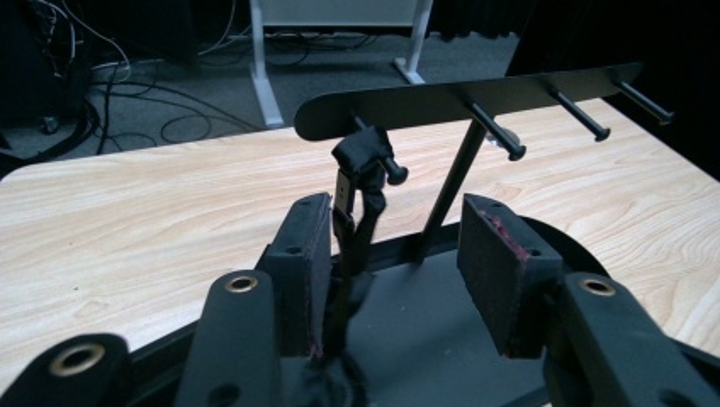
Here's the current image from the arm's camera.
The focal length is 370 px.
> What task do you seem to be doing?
I seem to be hanging a black strap-like item on a peg of the rack, or taking it off.
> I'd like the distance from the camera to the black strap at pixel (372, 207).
162 millimetres
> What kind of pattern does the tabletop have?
Light wood grain.
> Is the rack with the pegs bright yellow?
No, it's black.
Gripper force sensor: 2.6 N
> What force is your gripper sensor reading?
2.6 N
